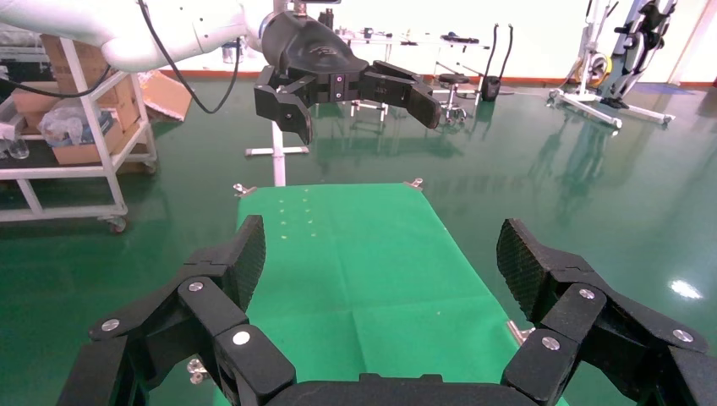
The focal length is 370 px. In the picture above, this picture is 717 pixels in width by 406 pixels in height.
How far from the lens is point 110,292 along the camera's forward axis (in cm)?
133.2

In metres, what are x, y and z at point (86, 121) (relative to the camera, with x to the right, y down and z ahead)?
(-1.098, -0.343, 1.462)

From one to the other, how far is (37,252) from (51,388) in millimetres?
748

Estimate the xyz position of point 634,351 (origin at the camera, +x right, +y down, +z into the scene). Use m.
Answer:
(0.068, 0.036, 0.091)

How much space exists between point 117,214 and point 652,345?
6.325 feet

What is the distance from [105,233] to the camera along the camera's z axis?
5.312 ft

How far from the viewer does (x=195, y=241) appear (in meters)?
1.583

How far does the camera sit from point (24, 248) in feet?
5.028

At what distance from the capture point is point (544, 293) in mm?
115

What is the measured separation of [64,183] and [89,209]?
0.376 metres

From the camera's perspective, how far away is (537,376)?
0.241 ft

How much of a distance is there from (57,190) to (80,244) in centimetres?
44.4

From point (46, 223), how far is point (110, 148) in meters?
0.500

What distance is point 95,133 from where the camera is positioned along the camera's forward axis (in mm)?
1438

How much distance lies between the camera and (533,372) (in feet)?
0.244

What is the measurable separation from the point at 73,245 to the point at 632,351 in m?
1.945

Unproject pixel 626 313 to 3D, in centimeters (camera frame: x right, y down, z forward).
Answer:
(6.9, 2.8, 9.5)

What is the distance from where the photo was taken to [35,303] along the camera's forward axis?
1.289 metres
